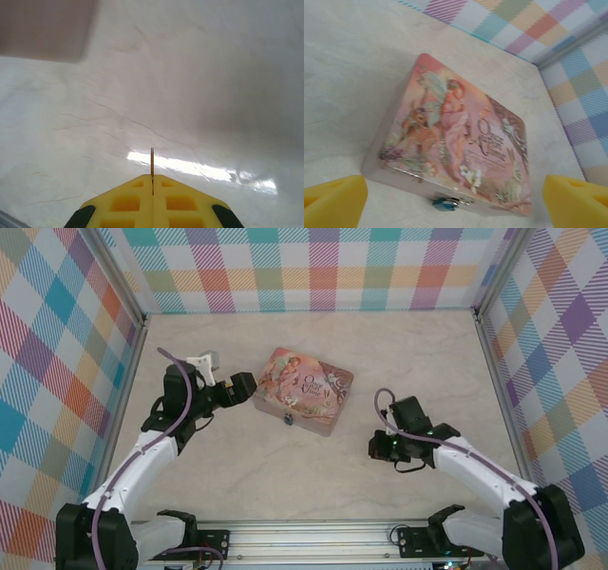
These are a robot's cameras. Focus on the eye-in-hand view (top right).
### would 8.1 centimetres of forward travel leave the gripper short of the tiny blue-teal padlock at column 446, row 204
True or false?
true

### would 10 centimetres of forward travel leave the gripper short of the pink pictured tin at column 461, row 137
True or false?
true

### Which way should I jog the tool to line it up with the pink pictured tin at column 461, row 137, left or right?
Hmm, right.

